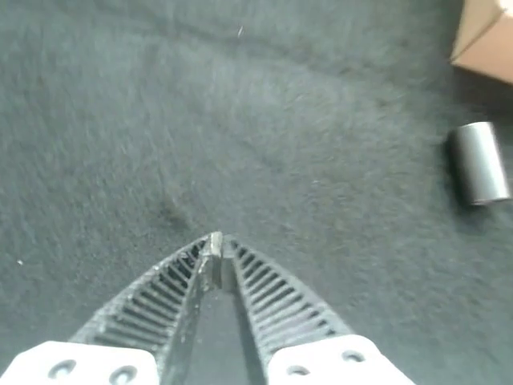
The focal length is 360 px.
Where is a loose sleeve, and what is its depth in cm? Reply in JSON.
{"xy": [480, 163], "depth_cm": 15.2}
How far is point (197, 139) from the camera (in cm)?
15.9
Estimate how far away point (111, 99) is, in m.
0.16
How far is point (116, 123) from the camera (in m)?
0.16
